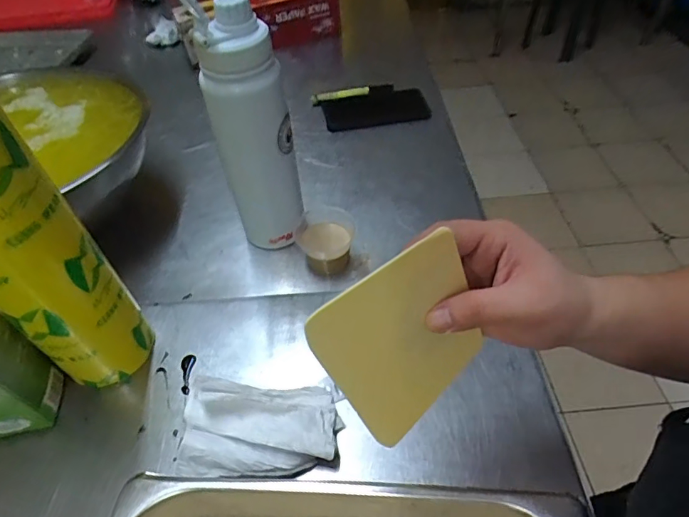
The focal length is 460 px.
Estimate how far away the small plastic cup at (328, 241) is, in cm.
54.2
